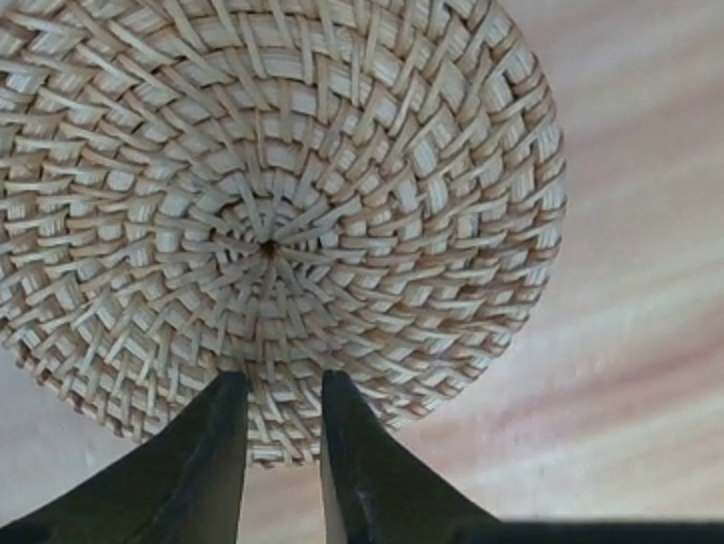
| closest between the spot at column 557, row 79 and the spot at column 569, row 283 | spot at column 557, row 79 |
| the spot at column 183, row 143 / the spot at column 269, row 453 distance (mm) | 67 |
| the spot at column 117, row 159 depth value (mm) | 126 |
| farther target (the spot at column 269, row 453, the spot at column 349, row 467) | spot at column 269, row 453 |
